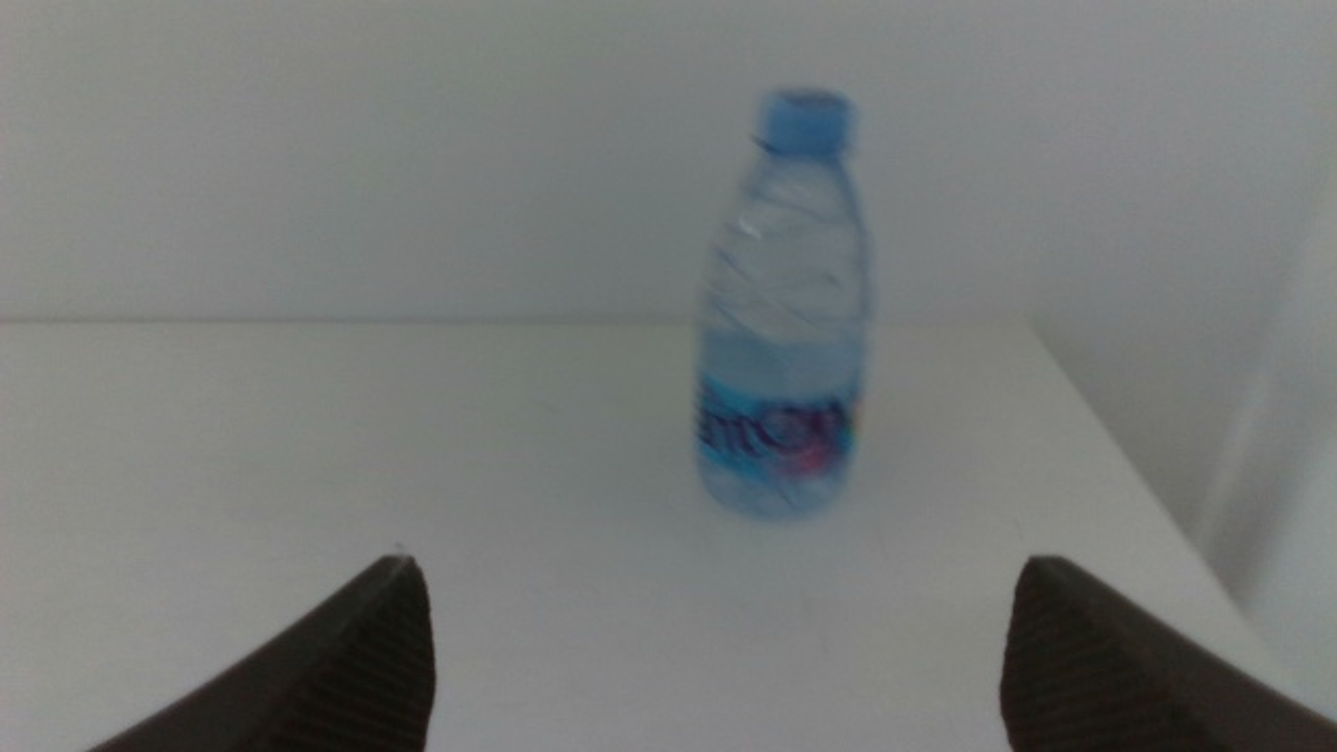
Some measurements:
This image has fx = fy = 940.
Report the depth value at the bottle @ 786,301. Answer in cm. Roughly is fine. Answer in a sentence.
Along the camera's viewing axis, the bottle @ 786,301 is 33 cm out.
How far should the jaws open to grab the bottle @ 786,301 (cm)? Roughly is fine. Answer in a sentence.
The breadth of the bottle @ 786,301 is about 6 cm.
